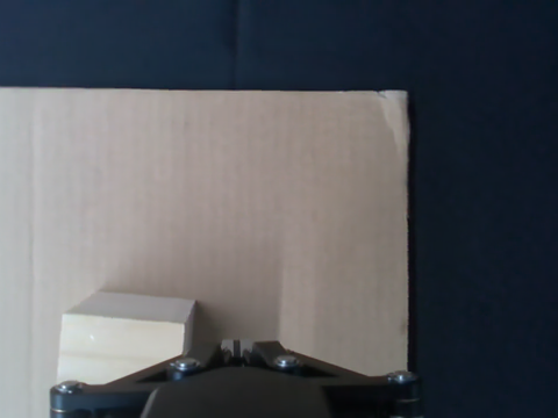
Q1. block visible? (Y/N)
A1. Y

Q2. How far apart, point to point, are point (508, 157) and point (154, 99)? Measure in millimeters. Number only.
A2. 220

Q3. Depth to point (521, 325), please. Measure in millimeters. Number only.
A3. 336

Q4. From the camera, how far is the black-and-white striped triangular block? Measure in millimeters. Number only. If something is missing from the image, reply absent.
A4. absent

